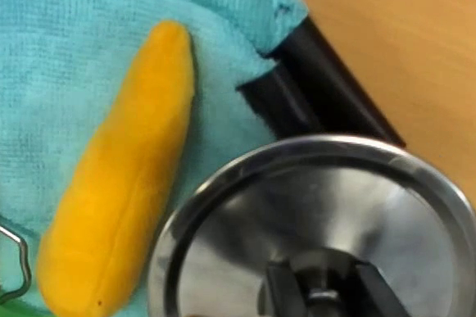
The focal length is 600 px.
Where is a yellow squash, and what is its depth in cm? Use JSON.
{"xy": [96, 239], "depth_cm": 18.9}
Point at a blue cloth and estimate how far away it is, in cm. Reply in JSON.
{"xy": [70, 7], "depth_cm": 19.2}
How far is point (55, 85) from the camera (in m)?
0.205
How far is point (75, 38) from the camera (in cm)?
19.7
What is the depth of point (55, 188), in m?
0.222
